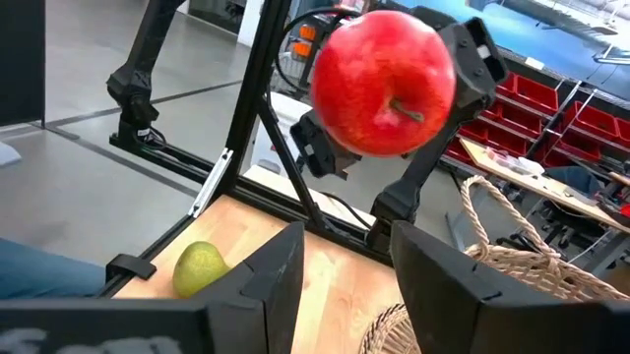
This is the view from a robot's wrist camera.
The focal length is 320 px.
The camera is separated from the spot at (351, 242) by 2.2 feet.
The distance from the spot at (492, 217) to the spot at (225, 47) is 15.4 feet.
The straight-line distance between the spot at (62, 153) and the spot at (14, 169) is 0.9 feet.
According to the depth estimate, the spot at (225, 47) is 17.4 feet from the camera.
